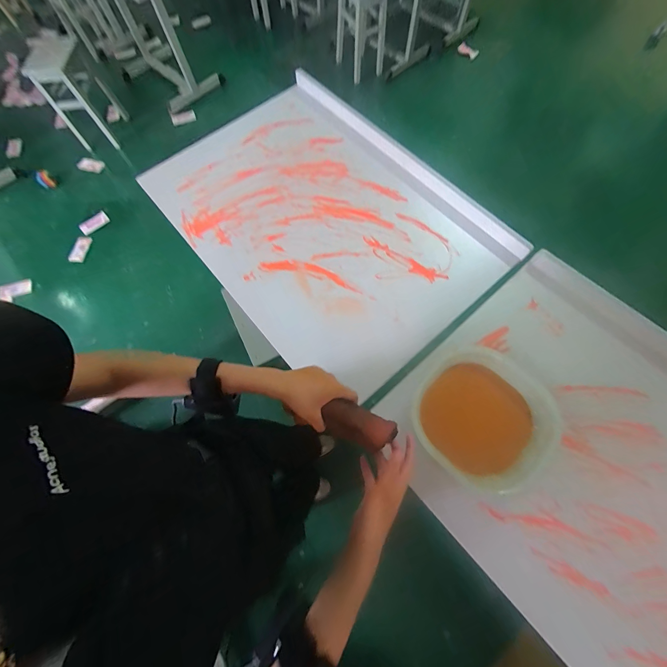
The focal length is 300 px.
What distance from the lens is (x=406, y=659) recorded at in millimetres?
1189

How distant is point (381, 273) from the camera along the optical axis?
2.421 feet

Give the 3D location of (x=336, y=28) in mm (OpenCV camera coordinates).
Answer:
(20, -2063, 2012)

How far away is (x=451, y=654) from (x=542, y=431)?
45.02 inches

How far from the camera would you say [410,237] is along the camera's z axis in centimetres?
78.0

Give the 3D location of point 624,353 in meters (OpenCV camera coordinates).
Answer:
(0.620, 0.043, 0.635)

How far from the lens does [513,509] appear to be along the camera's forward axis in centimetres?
54.4

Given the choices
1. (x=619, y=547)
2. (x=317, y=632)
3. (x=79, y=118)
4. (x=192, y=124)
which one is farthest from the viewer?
(x=192, y=124)

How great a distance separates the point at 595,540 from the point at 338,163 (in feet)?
3.41

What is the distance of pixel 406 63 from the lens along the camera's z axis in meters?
2.05

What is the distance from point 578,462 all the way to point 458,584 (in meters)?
1.01

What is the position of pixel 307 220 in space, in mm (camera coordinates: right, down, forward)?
(-69, -305, 805)

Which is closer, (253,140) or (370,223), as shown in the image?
(370,223)

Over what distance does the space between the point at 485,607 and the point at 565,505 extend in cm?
92.1

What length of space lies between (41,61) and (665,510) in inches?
110.60

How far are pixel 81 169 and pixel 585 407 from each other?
102.72 inches

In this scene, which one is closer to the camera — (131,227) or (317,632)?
(317,632)

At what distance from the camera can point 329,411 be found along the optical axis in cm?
41.9

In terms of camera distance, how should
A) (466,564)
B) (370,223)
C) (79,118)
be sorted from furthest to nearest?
(79,118)
(466,564)
(370,223)

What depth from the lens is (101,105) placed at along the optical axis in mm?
1896

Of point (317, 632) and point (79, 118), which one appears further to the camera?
point (79, 118)

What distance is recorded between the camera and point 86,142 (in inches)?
72.74

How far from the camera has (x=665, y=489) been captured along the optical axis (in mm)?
559
